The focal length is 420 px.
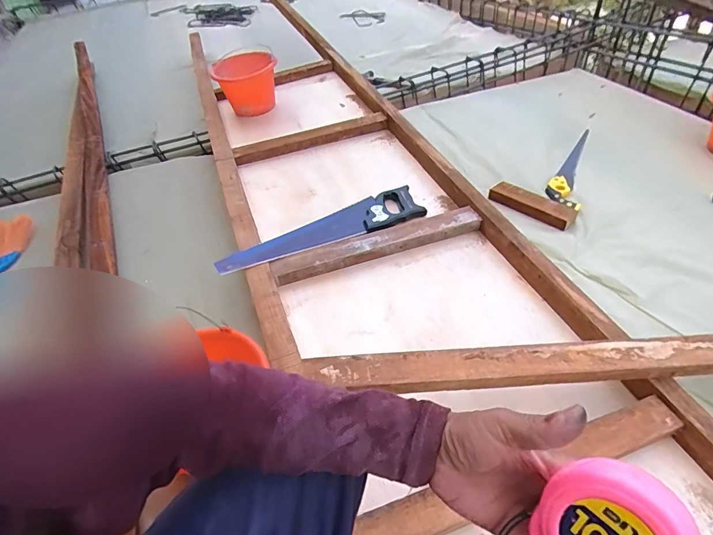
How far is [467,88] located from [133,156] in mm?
1335

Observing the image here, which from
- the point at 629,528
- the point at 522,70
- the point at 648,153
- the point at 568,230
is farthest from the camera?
the point at 522,70

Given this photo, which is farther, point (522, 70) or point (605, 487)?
point (522, 70)

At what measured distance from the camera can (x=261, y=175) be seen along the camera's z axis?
49.07 inches

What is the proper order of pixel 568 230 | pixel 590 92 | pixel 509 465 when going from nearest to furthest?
pixel 509 465, pixel 568 230, pixel 590 92

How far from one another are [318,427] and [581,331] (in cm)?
63.5

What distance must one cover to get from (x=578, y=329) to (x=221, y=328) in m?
0.65

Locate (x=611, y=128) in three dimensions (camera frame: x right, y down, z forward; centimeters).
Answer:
(85.0, -46.4, 142.8)

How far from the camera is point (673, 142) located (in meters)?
1.33

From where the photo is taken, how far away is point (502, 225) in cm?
96.6

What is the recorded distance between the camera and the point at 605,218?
109.2 cm

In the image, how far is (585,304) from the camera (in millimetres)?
798

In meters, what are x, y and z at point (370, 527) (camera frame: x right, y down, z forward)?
(0.017, 0.346, 0.556)

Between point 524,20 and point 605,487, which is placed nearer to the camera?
point 605,487

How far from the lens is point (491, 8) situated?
7.486 ft

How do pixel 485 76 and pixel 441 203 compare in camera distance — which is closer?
pixel 441 203

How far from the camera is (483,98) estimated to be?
63.99 inches

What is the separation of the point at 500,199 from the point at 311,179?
1.741ft

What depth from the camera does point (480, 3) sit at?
7.839 ft

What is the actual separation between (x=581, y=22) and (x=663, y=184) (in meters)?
1.00

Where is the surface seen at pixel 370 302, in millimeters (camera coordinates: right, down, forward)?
(29, 74, 875)

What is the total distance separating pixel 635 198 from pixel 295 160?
37.55 inches

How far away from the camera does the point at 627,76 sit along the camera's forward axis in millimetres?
1699
